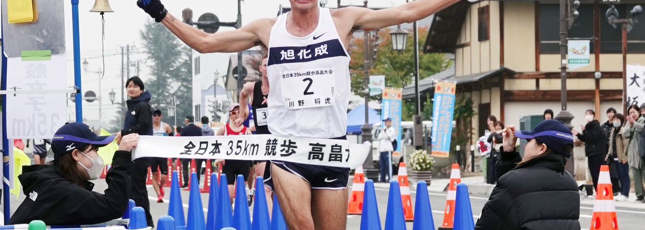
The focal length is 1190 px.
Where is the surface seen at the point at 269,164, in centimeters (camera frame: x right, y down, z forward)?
(-33, 31, 744)

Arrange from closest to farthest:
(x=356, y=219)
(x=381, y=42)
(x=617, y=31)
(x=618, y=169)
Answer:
(x=356, y=219), (x=618, y=169), (x=617, y=31), (x=381, y=42)

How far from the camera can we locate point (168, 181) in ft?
113

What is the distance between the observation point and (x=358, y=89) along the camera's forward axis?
7158 centimetres

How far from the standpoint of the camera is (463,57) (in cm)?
4566

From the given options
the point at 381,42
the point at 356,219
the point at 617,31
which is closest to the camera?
the point at 356,219

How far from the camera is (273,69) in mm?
7004

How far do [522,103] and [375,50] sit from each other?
69.1 ft

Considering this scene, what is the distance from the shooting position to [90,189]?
648 cm

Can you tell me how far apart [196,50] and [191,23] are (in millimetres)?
27816

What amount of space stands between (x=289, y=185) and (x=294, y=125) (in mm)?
351

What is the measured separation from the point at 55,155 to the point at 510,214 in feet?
7.91

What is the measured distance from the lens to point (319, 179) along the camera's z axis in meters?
6.96

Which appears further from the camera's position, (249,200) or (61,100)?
(249,200)

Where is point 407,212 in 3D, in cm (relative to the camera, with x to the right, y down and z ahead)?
(122, 140, 1708)

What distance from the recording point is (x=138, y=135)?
6598mm

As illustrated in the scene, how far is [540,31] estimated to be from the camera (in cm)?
4171

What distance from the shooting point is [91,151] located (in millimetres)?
6272

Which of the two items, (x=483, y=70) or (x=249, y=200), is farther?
(x=483, y=70)

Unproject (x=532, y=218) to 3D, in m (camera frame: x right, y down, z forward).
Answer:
(1.11, 0.54, 6.27)

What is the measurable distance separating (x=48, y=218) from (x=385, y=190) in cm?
2293

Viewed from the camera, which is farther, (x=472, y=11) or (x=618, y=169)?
(x=472, y=11)

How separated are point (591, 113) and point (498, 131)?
101 inches
